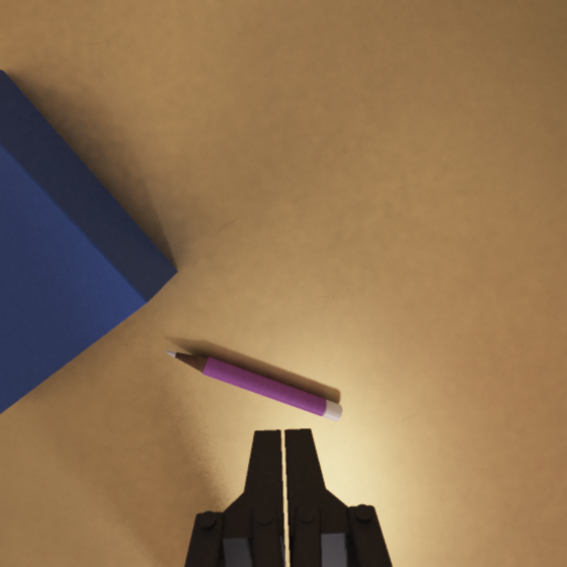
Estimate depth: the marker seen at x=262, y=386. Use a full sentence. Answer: The photo places the marker seen at x=262, y=386 at a depth of 24.8 cm.
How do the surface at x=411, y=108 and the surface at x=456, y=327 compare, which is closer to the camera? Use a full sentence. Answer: Between the surface at x=411, y=108 and the surface at x=456, y=327, the one that comes first in depth is the surface at x=411, y=108.
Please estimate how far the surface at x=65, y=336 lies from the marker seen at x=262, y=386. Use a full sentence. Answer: The Euclidean distance from the surface at x=65, y=336 to the marker seen at x=262, y=386 measures 12.3 cm.
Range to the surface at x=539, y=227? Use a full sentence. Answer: The surface at x=539, y=227 lies at roughly 22.3 cm from the camera.
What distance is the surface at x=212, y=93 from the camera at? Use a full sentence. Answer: The depth of the surface at x=212, y=93 is 20.1 cm.
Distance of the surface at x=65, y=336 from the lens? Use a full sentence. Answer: The surface at x=65, y=336 appears at a camera distance of 18.9 cm.
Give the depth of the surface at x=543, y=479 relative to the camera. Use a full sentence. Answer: The distance between the lens and the surface at x=543, y=479 is 28.7 cm.
